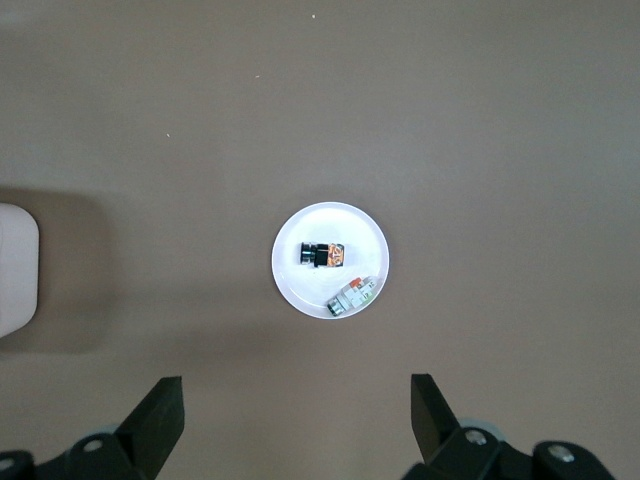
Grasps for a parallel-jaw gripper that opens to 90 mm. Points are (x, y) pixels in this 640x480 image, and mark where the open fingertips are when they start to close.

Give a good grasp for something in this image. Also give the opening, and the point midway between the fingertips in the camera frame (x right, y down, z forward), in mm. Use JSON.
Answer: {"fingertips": [[321, 237], [321, 271]], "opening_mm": 53, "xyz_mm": [-1, 20, 616]}

